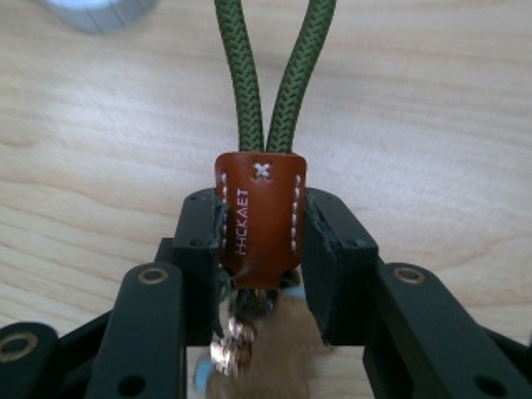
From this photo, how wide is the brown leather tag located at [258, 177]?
It's about 0.7 in across.
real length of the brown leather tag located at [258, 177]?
Estimated 1.2 in.
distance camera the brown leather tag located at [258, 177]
I'd estimate 3.2 in.
